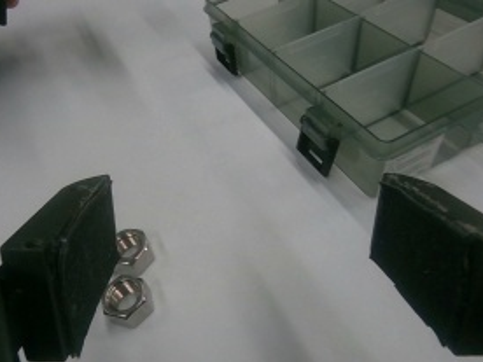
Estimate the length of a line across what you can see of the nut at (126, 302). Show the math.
True size ≈ 2.1 cm
Edges: (111, 318), (145, 283)
Size in the image = √((145 − 111)² + (318 − 283)²) = 49 px
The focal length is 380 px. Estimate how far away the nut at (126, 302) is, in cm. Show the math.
Depth = focal length × true size ÷ size in the image = 380 × 2.1 ÷ 49 = 16.3 cm
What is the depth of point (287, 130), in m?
0.24
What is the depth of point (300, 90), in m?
0.21
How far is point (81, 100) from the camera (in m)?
0.30
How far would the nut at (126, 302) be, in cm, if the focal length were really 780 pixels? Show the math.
Depth = focal length × true size ÷ size in the image = 780 × 2.1 ÷ 49 = 33.4 cm
